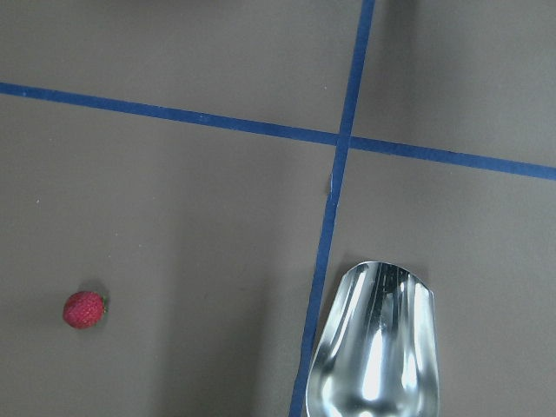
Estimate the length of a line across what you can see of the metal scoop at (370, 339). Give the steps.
Actual size ≈ 9.1 cm
Edges: (320, 339), (435, 339)
Size in the image = 435 - 320 = 115 px
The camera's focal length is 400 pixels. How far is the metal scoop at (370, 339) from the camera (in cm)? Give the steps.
Distance from the camera = focal length * actual size / size in the image = 400 * 9.1 / 115 = 31.7 cm
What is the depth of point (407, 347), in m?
0.31
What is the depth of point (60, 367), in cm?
35.8
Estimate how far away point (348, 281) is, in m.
0.33
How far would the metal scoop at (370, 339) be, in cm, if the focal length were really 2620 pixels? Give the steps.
Distance from the camera = focal length * actual size / size in the image = 2620 * 9.1 / 115 = 207.3 cm
